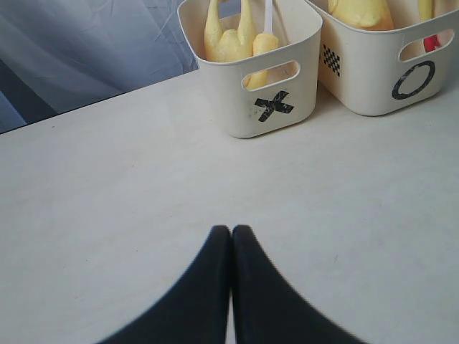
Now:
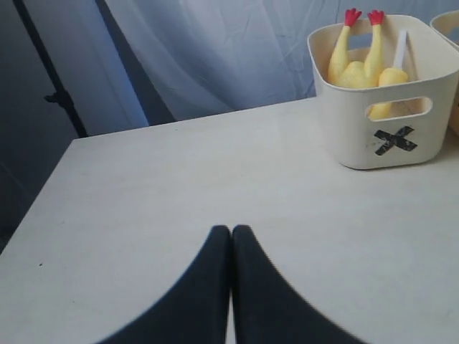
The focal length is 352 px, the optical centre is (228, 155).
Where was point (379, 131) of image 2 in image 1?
[258, 99]
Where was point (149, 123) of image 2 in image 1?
[26, 122]
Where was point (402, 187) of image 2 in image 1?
[288, 148]
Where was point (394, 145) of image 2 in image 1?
[274, 110]
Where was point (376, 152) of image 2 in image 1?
[259, 119]
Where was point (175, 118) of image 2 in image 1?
[56, 111]
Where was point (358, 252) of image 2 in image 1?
[257, 220]
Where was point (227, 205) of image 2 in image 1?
[124, 200]
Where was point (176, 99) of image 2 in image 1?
[52, 88]
